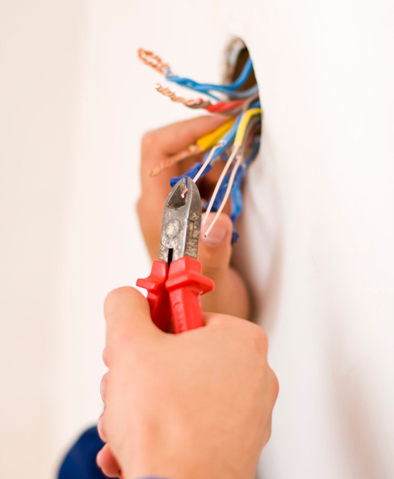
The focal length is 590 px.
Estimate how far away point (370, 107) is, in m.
0.31
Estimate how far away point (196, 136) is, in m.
0.43
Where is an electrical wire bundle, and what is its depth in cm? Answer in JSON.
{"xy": [219, 140], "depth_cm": 42.4}
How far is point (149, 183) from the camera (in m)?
0.44
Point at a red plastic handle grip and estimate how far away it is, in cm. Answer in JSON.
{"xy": [186, 293], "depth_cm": 30.6}
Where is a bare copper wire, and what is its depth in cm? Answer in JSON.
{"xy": [176, 159], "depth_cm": 41.0}
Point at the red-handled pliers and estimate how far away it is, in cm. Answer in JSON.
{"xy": [178, 264], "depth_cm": 30.9}
